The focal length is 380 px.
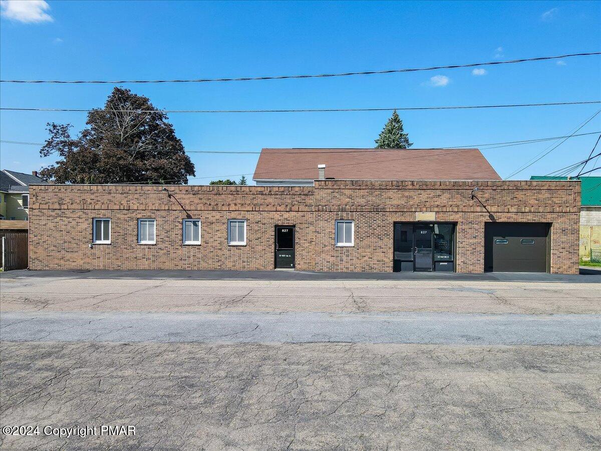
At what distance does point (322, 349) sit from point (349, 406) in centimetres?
203

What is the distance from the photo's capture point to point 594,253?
84.7 feet

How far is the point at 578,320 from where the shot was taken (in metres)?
8.63

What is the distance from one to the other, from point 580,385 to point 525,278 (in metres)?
13.1

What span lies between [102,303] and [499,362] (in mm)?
9585

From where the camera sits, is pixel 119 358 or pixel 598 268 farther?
pixel 598 268

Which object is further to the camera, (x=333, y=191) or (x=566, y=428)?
(x=333, y=191)

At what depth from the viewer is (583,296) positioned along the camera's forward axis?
472 inches

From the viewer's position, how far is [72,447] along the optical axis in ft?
12.3

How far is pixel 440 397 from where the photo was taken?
4719 mm

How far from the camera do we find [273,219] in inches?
750

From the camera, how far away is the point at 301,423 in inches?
163

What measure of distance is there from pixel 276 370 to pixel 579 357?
482cm

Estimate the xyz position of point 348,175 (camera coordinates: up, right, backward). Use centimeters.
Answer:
(370, 355, -2822)

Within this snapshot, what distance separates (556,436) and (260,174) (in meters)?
25.7

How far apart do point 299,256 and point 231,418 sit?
1501 centimetres

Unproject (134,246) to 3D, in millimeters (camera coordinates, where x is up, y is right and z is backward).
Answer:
(-1064, -8296, -19188)

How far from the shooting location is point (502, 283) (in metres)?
15.3

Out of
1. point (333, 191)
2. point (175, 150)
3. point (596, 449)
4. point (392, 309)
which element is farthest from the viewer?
point (175, 150)

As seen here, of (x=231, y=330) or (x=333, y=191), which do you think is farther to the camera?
(x=333, y=191)

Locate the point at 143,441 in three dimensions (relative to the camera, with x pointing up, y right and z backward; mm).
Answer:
(-2131, -1549, -3787)

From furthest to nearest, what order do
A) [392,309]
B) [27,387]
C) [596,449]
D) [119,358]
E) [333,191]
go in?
[333,191] > [392,309] > [119,358] > [27,387] > [596,449]

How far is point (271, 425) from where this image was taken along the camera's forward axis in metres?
4.09
